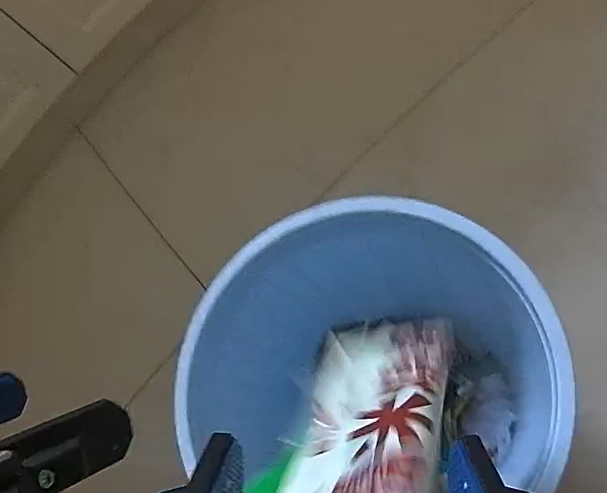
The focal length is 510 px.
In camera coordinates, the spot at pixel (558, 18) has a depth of 440 millimeters.
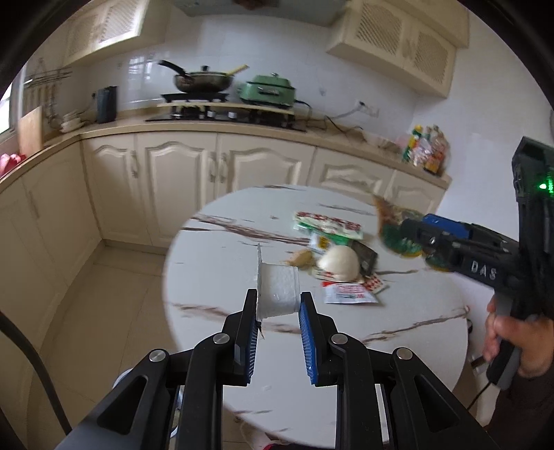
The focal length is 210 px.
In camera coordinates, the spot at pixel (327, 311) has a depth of 261 millimeters.
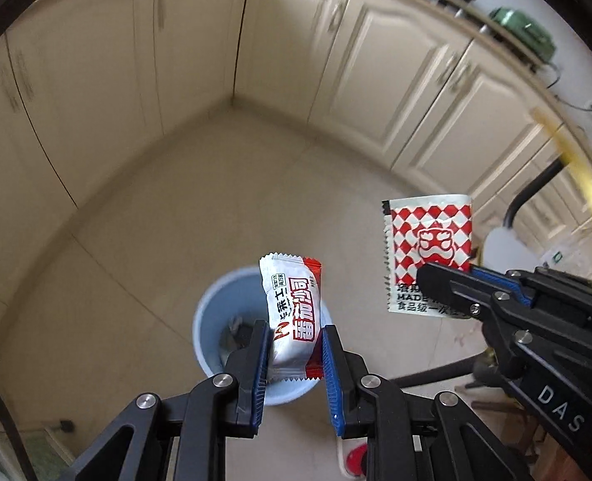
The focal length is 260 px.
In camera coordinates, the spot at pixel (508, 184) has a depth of 768 millimeters.
